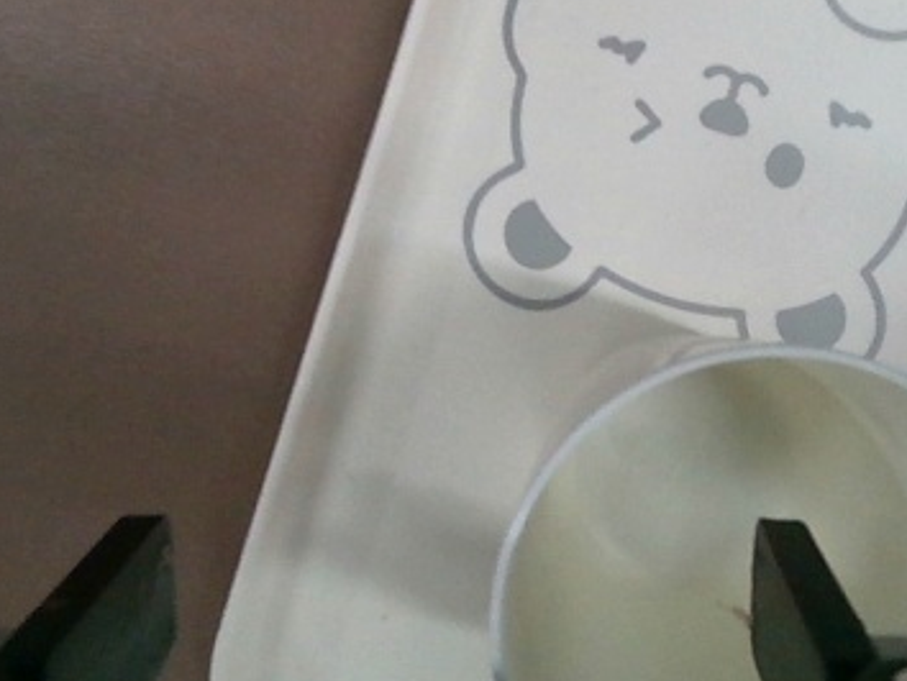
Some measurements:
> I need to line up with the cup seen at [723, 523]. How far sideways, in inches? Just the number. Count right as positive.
+2.1
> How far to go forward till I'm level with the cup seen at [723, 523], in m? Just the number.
0.048
